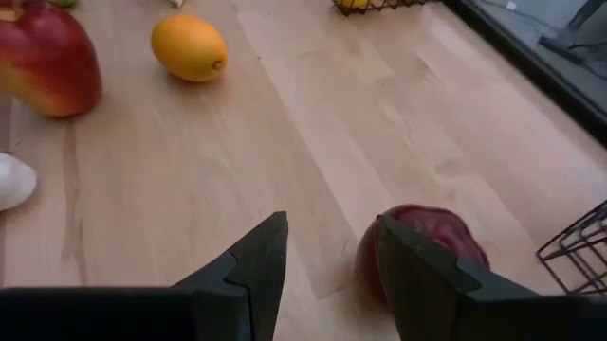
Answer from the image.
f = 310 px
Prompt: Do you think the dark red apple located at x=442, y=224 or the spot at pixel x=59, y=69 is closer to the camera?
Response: The dark red apple located at x=442, y=224.

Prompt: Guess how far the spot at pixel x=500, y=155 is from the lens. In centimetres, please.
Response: 30.1 cm.

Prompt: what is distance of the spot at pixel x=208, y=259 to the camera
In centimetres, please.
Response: 22.1 cm.

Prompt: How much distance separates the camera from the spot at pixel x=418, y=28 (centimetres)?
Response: 40.8 cm.

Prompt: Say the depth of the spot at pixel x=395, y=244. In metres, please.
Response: 0.087 m.

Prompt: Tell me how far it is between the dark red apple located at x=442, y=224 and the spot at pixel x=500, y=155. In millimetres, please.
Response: 182 mm.

